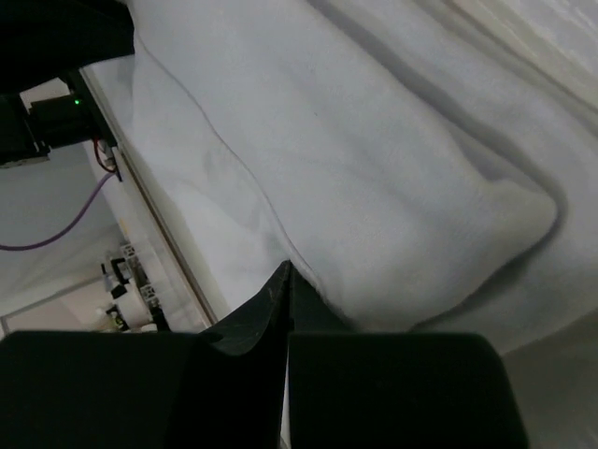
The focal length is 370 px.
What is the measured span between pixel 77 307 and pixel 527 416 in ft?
11.128

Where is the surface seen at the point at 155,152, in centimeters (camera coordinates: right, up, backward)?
(-8.9, 4.0, -21.4)

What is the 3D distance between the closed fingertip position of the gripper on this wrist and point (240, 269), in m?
0.058

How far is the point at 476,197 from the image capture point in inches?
2.66

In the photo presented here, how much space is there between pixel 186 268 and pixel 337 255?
0.973ft

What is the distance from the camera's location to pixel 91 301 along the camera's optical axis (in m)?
2.894

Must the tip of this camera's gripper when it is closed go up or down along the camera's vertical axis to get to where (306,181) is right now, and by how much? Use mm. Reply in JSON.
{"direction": "up", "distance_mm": 31}

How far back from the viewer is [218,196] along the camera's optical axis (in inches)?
7.13

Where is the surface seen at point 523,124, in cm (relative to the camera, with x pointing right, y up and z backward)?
(3.7, 1.6, -6.2)

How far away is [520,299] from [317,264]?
0.202 feet

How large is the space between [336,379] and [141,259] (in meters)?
0.878

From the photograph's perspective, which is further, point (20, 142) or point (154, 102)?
point (20, 142)

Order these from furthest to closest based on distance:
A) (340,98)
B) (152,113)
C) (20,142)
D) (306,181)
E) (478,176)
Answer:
(20,142)
(152,113)
(306,181)
(340,98)
(478,176)

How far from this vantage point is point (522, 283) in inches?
2.80

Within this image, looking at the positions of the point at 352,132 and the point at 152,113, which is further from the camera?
the point at 152,113

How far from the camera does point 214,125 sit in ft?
0.512

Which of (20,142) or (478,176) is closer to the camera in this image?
(478,176)

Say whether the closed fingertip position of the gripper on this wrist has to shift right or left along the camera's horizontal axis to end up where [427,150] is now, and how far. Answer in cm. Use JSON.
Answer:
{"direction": "right", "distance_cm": 3.0}

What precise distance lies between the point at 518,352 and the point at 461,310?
1.4 centimetres

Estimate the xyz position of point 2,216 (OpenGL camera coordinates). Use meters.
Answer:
(-1.895, 0.033, -2.251)

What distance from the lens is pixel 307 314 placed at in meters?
0.090

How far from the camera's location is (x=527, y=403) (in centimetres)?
8.1

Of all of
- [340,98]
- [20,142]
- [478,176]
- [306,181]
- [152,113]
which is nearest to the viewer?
[478,176]

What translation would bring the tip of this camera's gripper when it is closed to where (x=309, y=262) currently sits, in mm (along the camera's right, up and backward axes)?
(7, 6, 26)

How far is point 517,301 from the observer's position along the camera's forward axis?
0.073 m

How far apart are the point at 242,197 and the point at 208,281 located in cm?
17.3

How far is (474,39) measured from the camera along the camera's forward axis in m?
0.064
